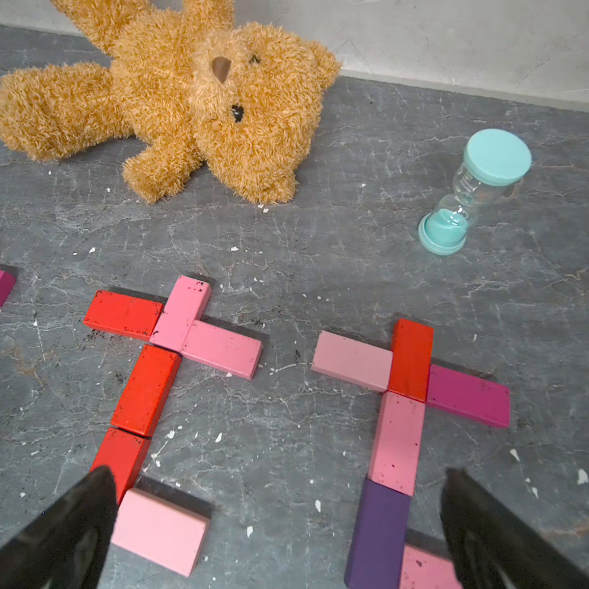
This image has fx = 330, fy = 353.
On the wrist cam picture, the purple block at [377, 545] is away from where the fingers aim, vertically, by 14.3 centimeters down.
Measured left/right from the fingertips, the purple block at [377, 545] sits 6.0 centimeters right.
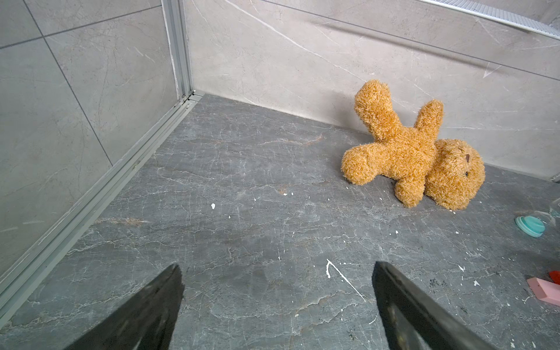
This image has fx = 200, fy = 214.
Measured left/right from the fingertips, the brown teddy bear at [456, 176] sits 33.8 centimeters right.
